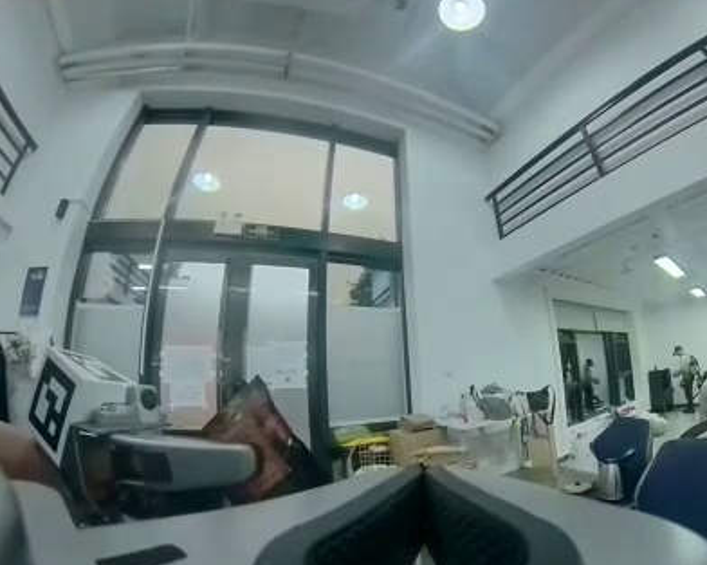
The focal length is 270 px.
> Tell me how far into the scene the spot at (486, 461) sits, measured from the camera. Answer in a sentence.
Its depth is about 251 centimeters.
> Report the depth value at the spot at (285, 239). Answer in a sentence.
Its depth is about 337 centimeters.
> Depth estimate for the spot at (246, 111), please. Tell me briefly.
Close to 403 centimeters.
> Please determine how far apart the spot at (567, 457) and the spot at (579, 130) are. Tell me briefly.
Looks like 472 centimeters.
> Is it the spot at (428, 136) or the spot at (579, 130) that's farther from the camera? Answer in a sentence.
The spot at (428, 136) lies farther out.
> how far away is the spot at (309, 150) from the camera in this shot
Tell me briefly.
Approximately 398 centimeters.
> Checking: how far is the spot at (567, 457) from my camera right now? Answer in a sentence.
Its depth is about 276 centimeters.
